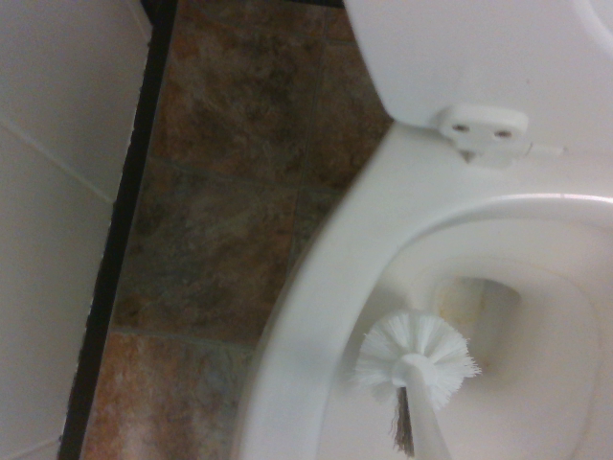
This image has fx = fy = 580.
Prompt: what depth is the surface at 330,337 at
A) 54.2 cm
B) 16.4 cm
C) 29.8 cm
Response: C)

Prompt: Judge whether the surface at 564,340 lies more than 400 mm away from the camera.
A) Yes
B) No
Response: A)

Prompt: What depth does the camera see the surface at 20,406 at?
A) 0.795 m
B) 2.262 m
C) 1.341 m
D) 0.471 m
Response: D)

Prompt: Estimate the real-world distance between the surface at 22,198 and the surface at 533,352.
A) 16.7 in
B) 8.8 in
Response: A)

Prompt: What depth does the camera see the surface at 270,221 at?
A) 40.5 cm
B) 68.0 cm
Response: B)

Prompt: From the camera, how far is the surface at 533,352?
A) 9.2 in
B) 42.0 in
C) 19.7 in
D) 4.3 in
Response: C)

